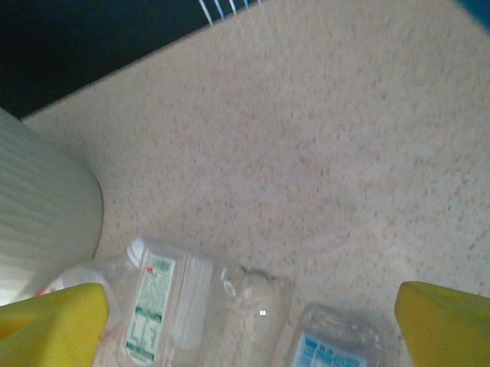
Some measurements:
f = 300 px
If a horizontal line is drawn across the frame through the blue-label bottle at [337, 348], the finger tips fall above it.
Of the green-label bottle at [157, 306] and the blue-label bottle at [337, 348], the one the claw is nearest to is the blue-label bottle.
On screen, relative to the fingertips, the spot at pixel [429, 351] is lower.
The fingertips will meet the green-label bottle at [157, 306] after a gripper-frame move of 2.6 inches to the left, 4.0 inches down and 3.4 inches forward.
